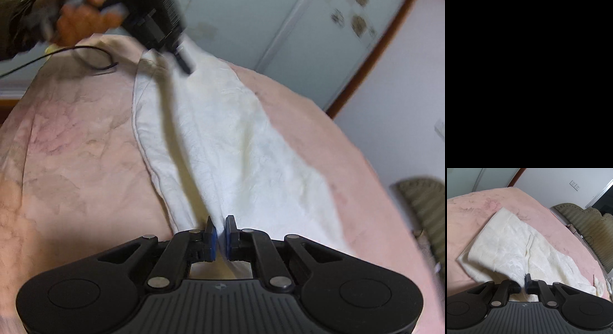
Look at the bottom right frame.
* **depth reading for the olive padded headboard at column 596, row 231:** 52.6 in
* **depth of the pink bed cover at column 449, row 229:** 4.7 in
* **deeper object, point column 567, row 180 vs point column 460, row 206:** point column 567, row 180
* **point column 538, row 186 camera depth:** 47.2 in
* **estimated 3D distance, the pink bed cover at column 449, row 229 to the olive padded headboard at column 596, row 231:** 70.9 in
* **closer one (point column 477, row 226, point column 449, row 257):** point column 449, row 257
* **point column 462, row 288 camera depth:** 3.7 in
